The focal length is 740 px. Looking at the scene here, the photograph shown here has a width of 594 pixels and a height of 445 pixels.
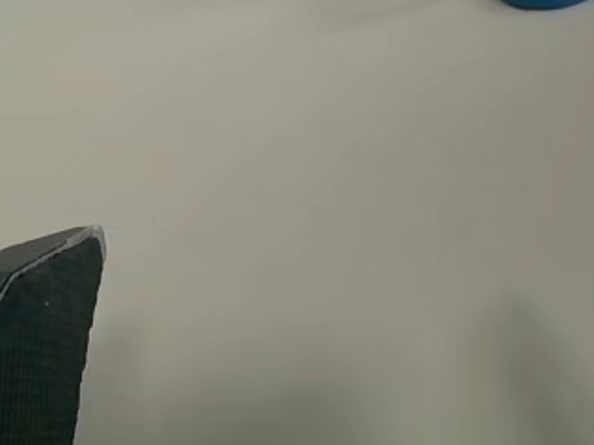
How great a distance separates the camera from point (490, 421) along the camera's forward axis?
0.410 feet

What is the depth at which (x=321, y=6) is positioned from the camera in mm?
249

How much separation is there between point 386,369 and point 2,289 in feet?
0.263

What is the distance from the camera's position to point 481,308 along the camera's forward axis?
142 mm

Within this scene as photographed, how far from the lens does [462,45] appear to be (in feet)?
0.705

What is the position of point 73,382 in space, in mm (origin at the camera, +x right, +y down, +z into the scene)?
(-27, 19, 89)

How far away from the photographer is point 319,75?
0.718ft

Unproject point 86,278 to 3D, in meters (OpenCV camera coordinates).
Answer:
(-0.027, 0.007, 0.096)

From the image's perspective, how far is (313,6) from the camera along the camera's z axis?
9.85 inches

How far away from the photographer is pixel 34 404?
7.7 centimetres

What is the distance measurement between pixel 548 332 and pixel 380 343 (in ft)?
0.100

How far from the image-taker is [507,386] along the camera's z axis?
129 mm

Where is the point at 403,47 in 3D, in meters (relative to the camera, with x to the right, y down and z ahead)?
(0.032, -0.053, 0.221)

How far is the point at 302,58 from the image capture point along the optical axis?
227 mm
